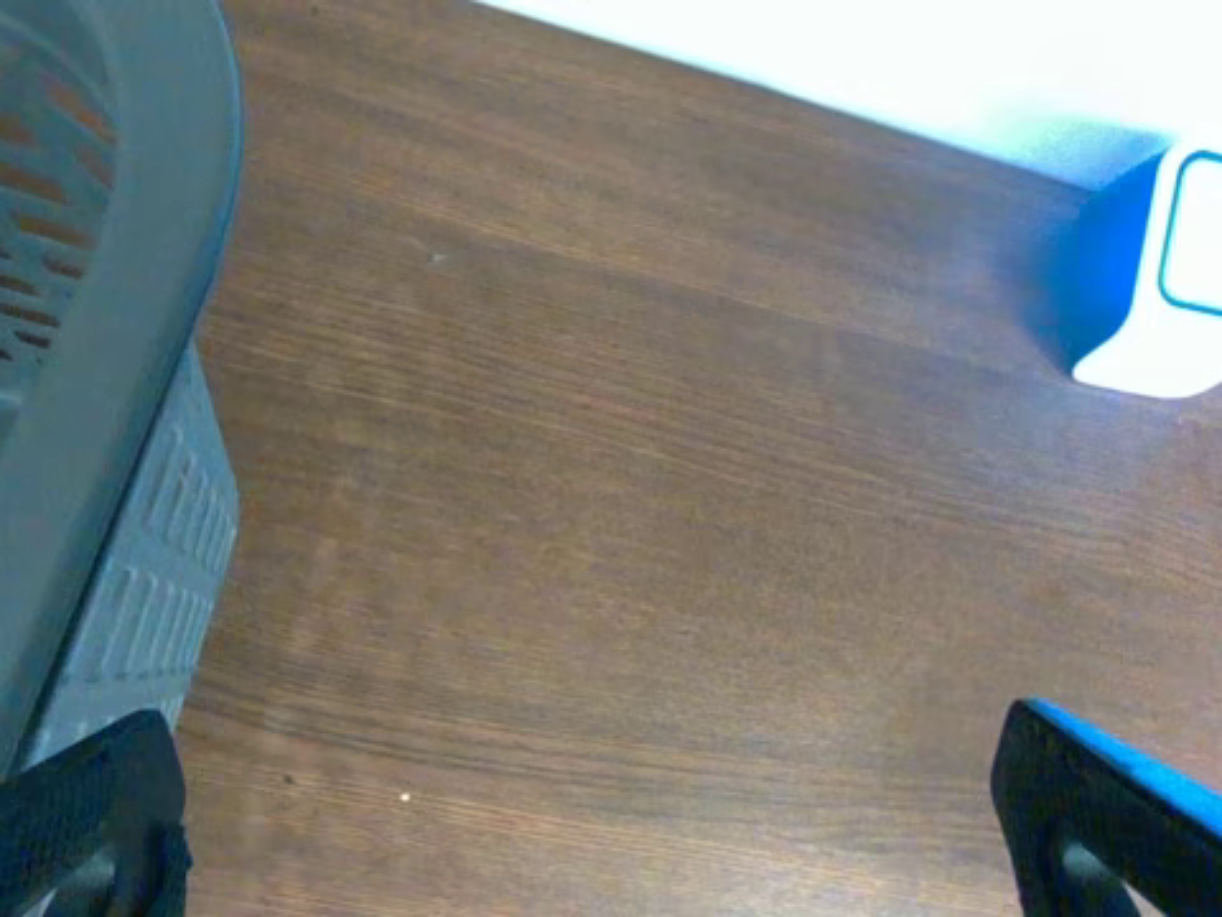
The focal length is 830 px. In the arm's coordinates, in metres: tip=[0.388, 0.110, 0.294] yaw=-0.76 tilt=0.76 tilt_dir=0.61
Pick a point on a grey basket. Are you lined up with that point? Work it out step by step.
Grey basket: at (11, 128)
Going straight down, the gripper lands at: (467, 715)
Error right in the picture ≈ -0.129 m
Error up in the picture ≈ 0.141 m
Picture right, in the arm's axes = (cos(yaw), sin(yaw)) = (cos(-0.76), sin(-0.76)) = (0.725, -0.689)
Picture up, in the arm's axes = (-sin(yaw), cos(yaw)) = (0.689, 0.725)
Move = error right · picture right + error up · picture up = -0.129 · (0.725, -0.689) + 0.141 · (0.689, 0.725) = (0.004, 0.191) m
Target = tip + move = (0.388, 0.110) + (0.004, 0.191) = (0.392, 0.301) m
Length of the move = √(0.004² + 0.191²) = 0.191 m
Lined up (within 0.02 m)? 0.191 ≥ 0.02, so no
